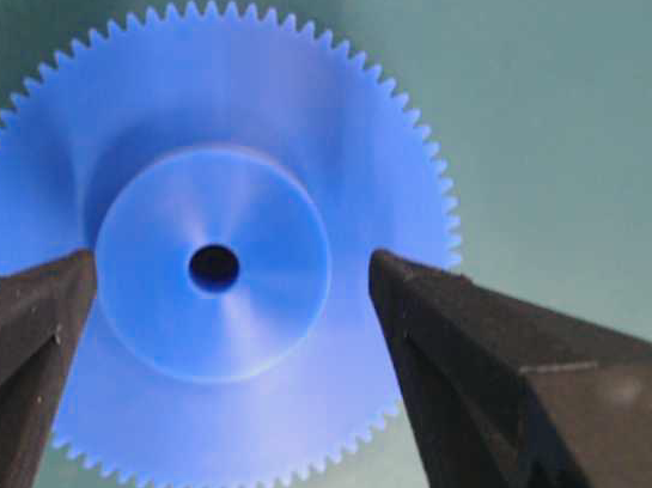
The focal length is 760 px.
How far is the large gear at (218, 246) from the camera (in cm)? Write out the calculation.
Real size: about 12.7 cm
Endpoints: (90, 33), (341, 450)
Apparent size = sqrt((341 - 90)^2 + (450 - 33)^2) = 487 px
Distance from the camera = focal length * real size / apparent size = 760 * 12.7 / 487 = 19.8 cm
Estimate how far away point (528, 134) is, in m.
0.203
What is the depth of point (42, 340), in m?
0.132
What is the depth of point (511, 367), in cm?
9.9
